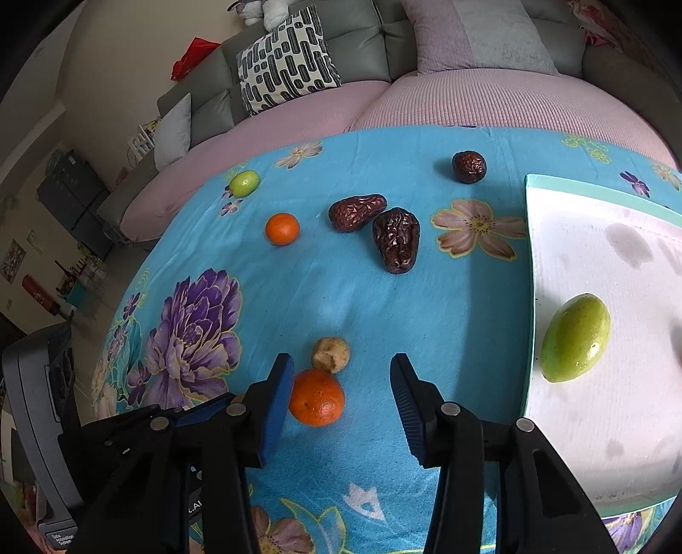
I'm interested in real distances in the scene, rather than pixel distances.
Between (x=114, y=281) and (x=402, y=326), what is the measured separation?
9.298 ft

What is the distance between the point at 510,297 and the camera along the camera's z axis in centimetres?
14.7

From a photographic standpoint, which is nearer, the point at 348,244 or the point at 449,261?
the point at 449,261

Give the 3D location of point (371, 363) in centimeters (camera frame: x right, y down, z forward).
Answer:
(2.0, 4.5, 16.1)

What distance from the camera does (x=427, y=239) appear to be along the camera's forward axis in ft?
0.658

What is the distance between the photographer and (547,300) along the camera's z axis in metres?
0.132

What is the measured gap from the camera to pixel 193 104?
1.003 meters

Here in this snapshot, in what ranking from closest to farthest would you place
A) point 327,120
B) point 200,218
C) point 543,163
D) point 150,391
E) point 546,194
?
point 546,194 → point 543,163 → point 150,391 → point 200,218 → point 327,120

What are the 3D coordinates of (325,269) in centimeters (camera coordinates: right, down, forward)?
(-1.2, -2.0, 22.2)

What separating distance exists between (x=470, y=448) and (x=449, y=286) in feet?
0.432

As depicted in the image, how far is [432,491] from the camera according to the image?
4.07 inches

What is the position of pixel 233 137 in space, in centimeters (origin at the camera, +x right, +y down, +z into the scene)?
(-34.8, -51.4, 69.9)

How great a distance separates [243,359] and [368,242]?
0.475 ft

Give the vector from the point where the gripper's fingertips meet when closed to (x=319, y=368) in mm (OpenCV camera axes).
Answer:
(-14, 10, 28)

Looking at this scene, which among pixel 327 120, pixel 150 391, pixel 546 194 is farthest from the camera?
pixel 327 120

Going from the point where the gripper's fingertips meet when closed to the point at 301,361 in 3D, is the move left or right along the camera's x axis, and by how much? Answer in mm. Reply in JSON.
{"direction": "left", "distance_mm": 28}

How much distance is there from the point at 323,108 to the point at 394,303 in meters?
0.602

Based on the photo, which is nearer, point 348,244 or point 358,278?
point 358,278

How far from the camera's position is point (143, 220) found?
3.212 feet

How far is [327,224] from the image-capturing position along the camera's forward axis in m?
0.255

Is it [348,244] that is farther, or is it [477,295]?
[348,244]

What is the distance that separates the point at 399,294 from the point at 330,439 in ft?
0.354

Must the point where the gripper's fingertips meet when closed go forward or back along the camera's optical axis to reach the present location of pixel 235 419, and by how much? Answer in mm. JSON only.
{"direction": "back", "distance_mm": 59}

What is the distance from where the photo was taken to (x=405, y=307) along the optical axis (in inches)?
6.85

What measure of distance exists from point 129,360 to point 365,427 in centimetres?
32.9

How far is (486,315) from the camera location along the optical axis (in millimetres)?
148

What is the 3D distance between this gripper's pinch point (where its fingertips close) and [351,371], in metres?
0.037
